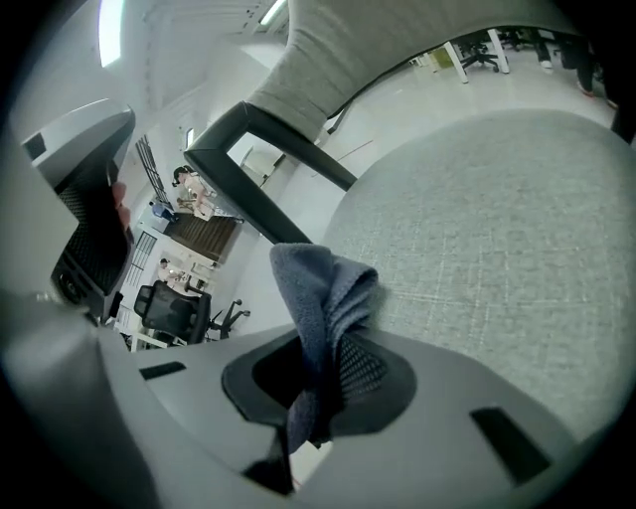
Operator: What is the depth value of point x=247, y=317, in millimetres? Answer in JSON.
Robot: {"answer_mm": 1256}
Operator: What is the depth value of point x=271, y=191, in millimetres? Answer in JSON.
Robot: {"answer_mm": 2598}
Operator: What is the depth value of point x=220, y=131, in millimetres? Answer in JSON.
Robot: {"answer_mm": 122}
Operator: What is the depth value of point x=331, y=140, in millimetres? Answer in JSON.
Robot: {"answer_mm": 2208}
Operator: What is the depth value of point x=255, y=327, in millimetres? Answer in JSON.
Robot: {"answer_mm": 1084}
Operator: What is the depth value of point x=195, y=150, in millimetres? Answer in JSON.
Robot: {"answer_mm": 109}
